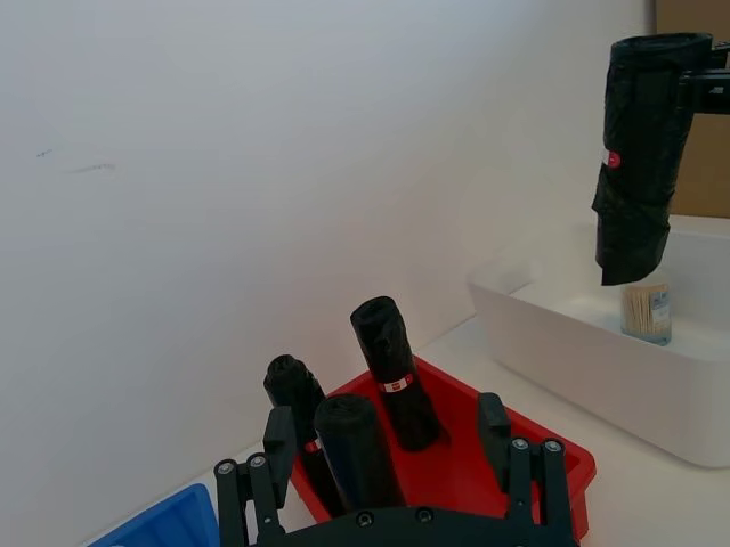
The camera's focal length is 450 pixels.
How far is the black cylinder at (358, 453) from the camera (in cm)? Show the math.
True span ≈ 3.9 cm
Opposite edges: (328, 463), (387, 444)
Span in pixels = √((387 − 328)² + (463 − 444)²) = 62 px
Distance from the camera = focal length × true span ÷ span in pixels = 450 × 3.9 ÷ 62 = 28.3 cm
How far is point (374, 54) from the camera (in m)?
0.532
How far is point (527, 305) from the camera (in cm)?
43.8
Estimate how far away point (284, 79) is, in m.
0.489
